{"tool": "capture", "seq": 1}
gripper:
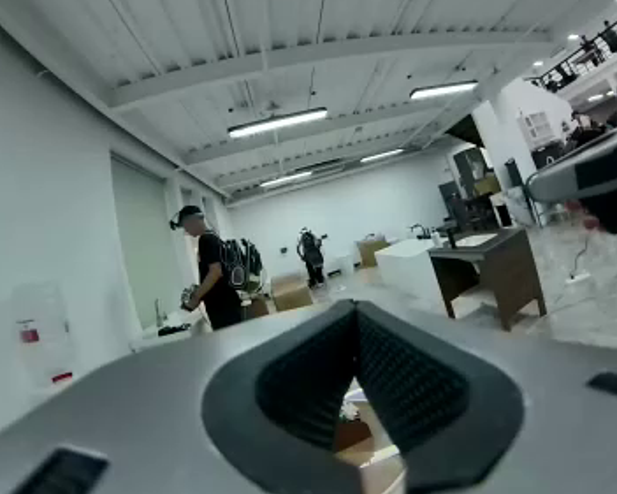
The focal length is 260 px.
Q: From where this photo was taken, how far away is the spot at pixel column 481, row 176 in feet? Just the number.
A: 16.3
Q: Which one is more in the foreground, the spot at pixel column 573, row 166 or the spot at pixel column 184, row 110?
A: spot at pixel column 573, row 166
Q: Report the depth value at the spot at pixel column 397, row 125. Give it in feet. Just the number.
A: 15.7
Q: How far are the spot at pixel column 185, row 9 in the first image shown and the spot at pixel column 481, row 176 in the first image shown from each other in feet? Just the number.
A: 19.7
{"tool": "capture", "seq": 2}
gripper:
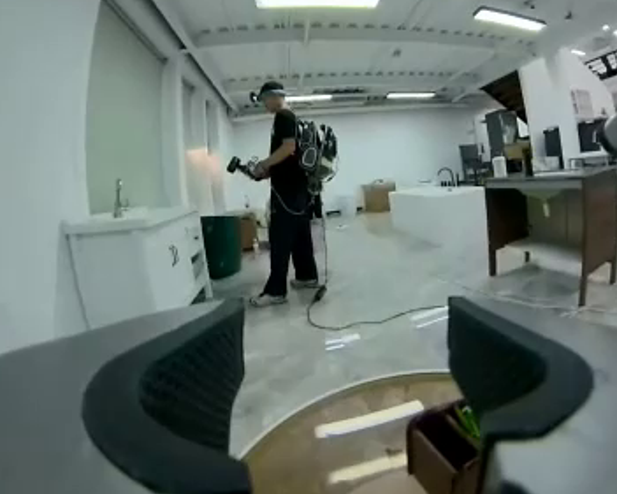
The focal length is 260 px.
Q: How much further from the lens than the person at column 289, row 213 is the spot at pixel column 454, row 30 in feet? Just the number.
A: 2.4
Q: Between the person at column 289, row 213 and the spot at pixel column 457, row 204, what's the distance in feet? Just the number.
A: 6.3
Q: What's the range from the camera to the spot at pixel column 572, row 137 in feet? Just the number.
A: 9.7
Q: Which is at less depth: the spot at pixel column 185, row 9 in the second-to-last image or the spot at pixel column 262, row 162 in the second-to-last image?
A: spot at pixel column 185, row 9 in the second-to-last image
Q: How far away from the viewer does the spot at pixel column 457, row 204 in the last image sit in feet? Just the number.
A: 8.7
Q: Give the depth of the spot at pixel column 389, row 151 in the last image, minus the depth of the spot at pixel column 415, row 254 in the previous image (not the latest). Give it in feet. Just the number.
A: 4.0
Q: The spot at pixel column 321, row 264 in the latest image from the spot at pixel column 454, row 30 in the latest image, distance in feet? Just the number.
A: 13.1
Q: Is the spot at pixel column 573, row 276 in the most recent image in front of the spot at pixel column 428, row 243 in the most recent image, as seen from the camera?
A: Yep
